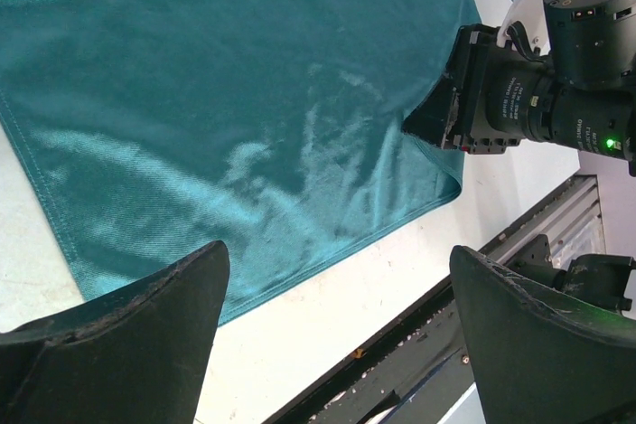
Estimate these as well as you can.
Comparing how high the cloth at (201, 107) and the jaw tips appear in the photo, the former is higher.
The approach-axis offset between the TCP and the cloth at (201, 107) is 6.1 in.
